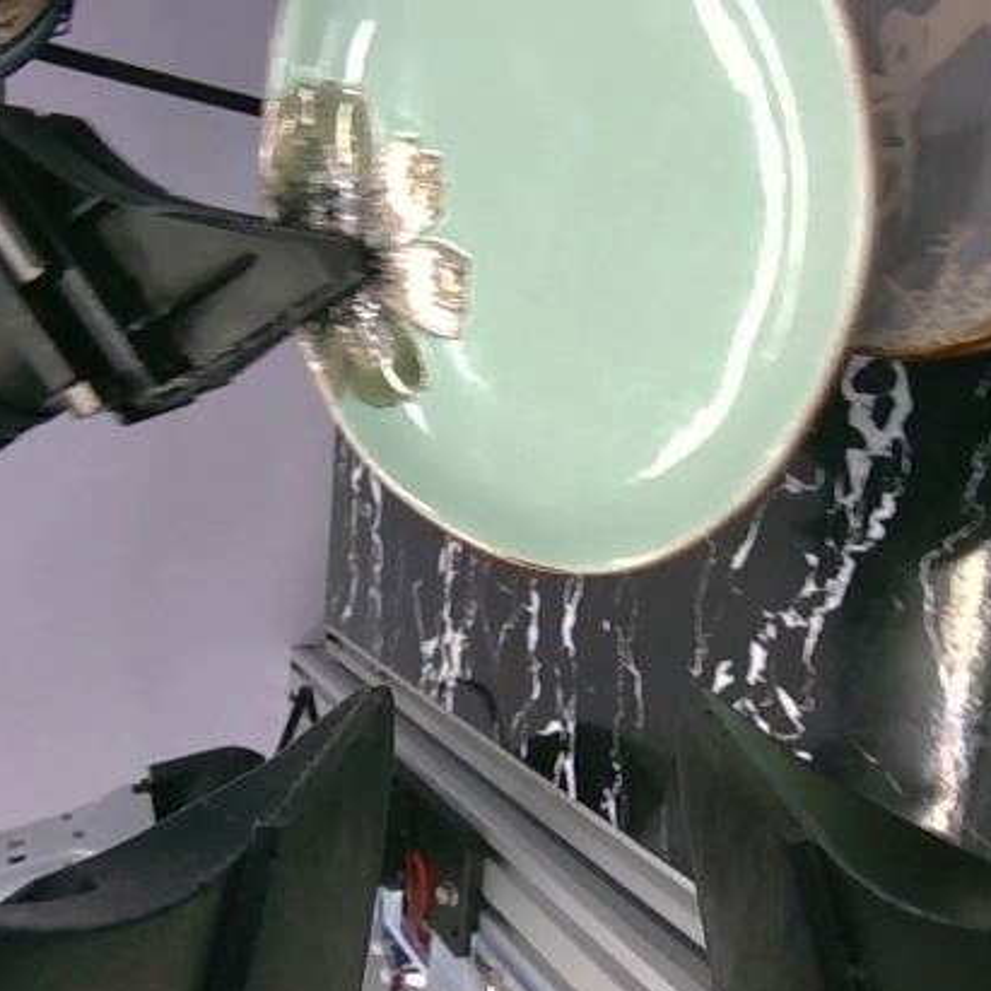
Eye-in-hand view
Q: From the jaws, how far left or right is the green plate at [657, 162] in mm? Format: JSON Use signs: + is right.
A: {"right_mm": 29}
